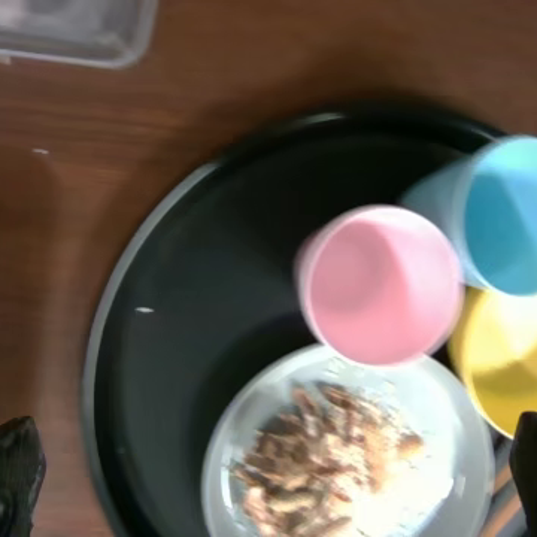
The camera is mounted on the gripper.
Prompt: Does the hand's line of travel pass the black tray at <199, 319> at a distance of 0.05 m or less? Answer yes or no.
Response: No.

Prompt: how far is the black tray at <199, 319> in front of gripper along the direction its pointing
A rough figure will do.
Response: Around 7 in forward.

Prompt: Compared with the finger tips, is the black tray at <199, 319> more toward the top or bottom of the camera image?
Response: The black tray at <199, 319> is closer to the top edge than the finger tips.

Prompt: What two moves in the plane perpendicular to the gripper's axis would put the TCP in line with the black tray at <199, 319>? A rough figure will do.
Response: Go 2 in left and 4 in down.

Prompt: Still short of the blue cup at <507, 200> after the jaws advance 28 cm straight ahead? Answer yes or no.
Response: No.

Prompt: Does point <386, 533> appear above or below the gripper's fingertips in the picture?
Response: In the picture, point <386, 533> is below the gripper's fingertips.

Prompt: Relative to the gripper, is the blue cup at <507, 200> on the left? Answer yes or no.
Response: No.

